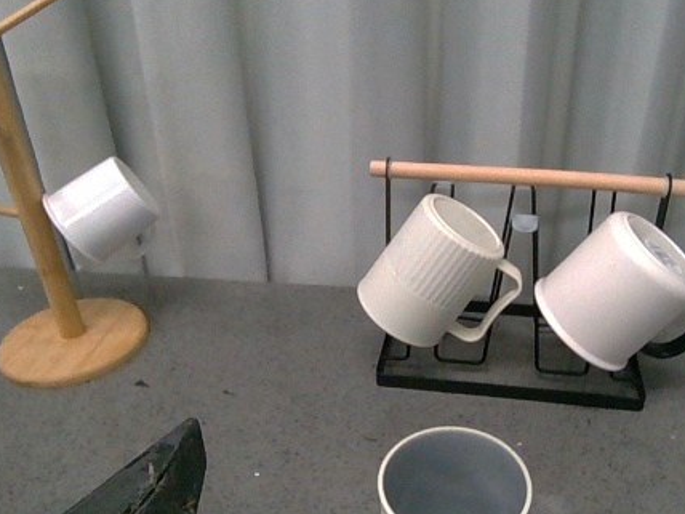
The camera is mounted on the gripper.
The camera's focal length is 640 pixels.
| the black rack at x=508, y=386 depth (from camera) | 513 mm. |
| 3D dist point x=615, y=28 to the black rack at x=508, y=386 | 331 mm. |
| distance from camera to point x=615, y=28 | 555 mm. |
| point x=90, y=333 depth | 615 mm. |
